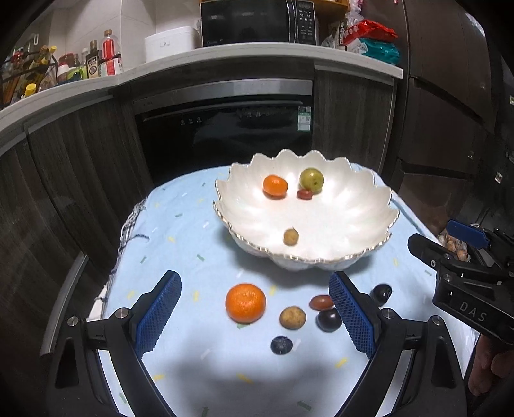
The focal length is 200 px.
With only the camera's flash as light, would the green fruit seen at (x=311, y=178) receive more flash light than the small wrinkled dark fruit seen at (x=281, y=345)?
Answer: no
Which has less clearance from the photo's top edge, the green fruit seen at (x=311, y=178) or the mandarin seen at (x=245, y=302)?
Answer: the green fruit
